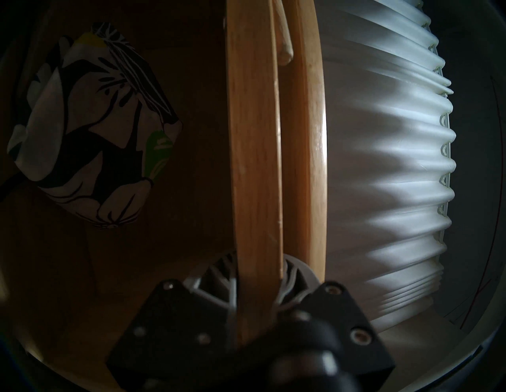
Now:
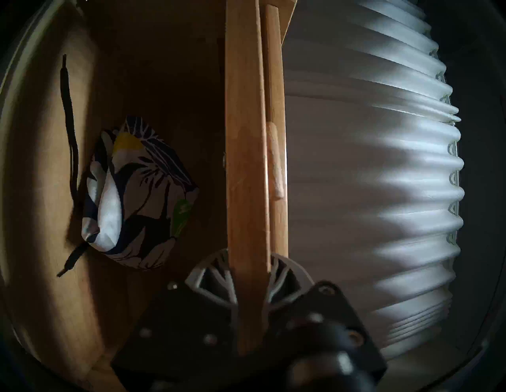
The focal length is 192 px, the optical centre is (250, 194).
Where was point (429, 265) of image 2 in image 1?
[420, 236]
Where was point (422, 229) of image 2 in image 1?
[415, 199]
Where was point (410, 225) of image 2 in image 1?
[403, 195]
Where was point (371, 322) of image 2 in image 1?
[364, 292]
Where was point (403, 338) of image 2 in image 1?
[396, 309]
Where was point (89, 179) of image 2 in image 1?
[31, 82]
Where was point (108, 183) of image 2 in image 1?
[51, 80]
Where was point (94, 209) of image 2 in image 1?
[28, 114]
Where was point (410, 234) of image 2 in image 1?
[402, 204]
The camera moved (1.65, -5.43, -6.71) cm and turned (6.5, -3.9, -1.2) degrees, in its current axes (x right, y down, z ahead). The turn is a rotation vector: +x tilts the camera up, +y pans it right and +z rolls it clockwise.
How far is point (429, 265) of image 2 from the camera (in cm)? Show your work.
In image 1: (420, 236)
Lens distortion: too large to triangulate
Estimated depth ~ 121.6 cm
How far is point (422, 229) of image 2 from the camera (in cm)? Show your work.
In image 1: (415, 199)
Lens distortion: too large to triangulate
Estimated depth ~ 117.9 cm
